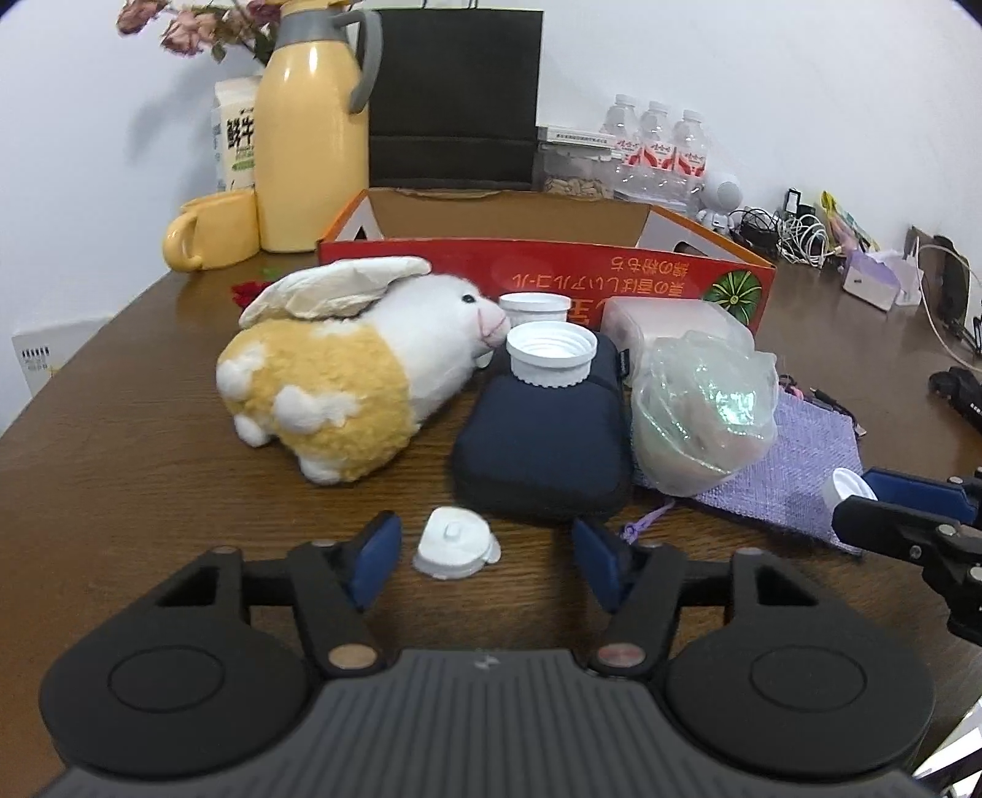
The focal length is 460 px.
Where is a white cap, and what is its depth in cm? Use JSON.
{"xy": [551, 353], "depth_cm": 19.6}
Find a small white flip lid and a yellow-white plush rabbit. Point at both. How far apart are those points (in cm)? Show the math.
Small white flip lid: pixel (455, 542), depth ≈ 15.5 cm
Yellow-white plush rabbit: pixel (343, 375), depth ≈ 15.9 cm
Offset across the image ≈ 7.1 cm
Depth offset = 15.9 − 15.5 = 0.4 cm
Straight-line distance = √(offset across the image² + depth offset²) = √(7.1² + 0.4²) = 7.1 cm
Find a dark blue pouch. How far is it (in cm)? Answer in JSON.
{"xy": [546, 442], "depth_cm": 17.7}
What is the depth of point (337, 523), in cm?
17.0
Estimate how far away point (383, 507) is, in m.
0.179
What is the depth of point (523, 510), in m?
0.165
